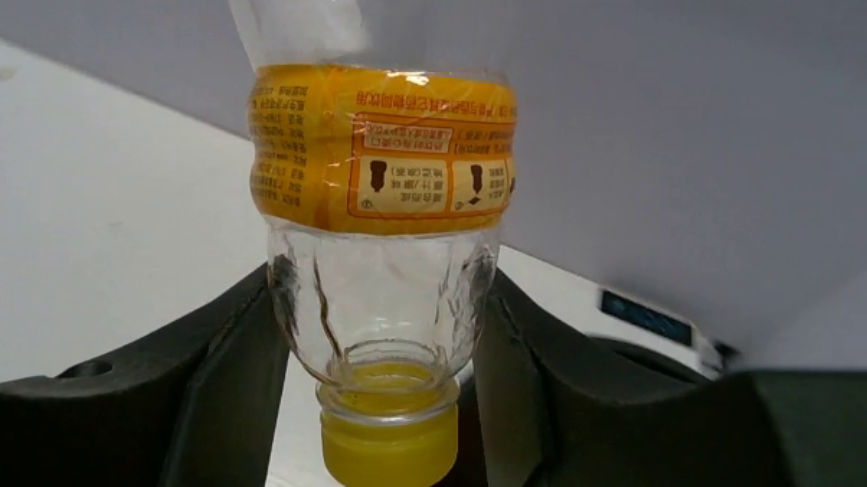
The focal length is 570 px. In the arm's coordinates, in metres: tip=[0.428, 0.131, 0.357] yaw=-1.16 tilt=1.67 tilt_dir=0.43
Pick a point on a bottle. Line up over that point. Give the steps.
Bottle: pixel (403, 264)
Spot straight below the gripper: below the picture
Gap right in the picture ~ -0.001 m
Gap up in the picture ~ -0.026 m, after correcting for the viewing angle (in raw pixels, the point is above the landing spot)
Picture right, in the arm's axes = (cos(yaw), sin(yaw)) = (cos(-1.16), sin(-1.16)) = (0.399, -0.917)
Picture up, in the arm's axes = (-sin(yaw), cos(yaw)) = (0.917, 0.399)
Move = gap right * picture right + gap up * picture up = -0.001 * (0.399, -0.917) + (-0.026) * (0.917, 0.399) = (-0.024, -0.009) m
Goal = tip + move = (0.428, 0.131) + (-0.024, -0.009) = (0.404, 0.122) m
Length of the move = sqrt((-0.024)**2 + (-0.009)**2) = 0.026 m
Lined up before moving (within 0.02 m)? 0.026 >= 0.02, so no
